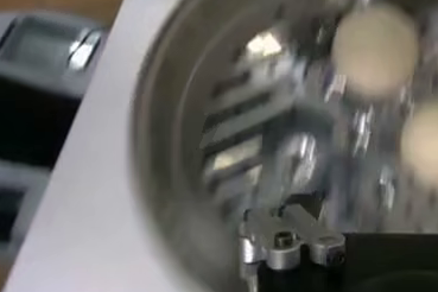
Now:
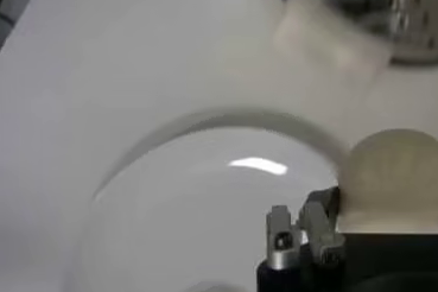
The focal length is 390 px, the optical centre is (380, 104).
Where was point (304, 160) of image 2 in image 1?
out of view
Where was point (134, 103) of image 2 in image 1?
out of view
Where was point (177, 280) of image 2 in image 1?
out of view
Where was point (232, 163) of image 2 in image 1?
out of view
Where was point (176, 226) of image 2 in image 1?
out of view
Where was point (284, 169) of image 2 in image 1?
out of view
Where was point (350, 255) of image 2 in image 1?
on the gripper
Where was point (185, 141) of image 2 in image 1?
out of view
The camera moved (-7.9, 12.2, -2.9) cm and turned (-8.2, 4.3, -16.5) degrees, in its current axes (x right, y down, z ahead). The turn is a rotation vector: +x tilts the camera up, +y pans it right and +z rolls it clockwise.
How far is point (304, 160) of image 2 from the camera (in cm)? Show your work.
Same point in image 1: out of view, so can't triangulate
Estimated depth ≈ 45.1 cm
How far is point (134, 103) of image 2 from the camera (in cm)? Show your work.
Same point in image 1: out of view, so can't triangulate
Estimated depth ≈ 42.1 cm
